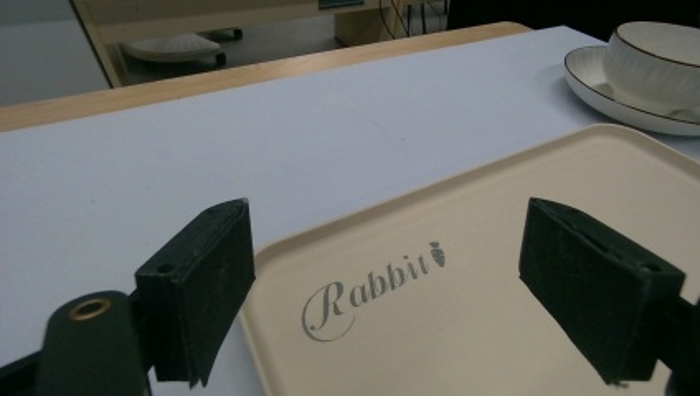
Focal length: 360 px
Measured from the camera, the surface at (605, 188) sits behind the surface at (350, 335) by 0.093 meters.
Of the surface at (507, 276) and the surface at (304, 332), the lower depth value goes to the surface at (304, 332).
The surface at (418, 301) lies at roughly 0.210 meters from the camera.
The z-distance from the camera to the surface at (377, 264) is 0.228 meters.
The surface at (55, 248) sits 0.230 meters from the camera.
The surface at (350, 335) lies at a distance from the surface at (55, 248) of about 0.199 meters.
